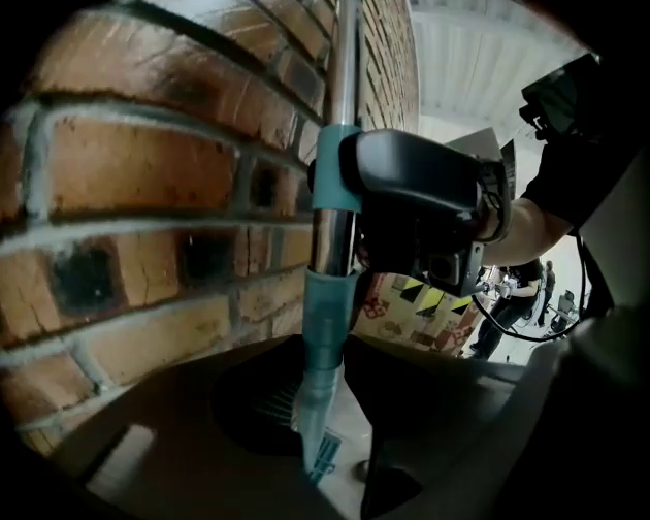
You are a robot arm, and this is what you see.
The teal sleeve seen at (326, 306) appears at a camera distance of 8.3 centimeters.
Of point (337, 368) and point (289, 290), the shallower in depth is point (337, 368).
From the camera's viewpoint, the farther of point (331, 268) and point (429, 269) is point (429, 269).
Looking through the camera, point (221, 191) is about 9.0 centimeters away.
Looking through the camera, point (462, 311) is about 38.7 centimeters away.
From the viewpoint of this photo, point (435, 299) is 42.0 centimeters away.
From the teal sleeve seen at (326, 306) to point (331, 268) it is 2.2 centimeters.
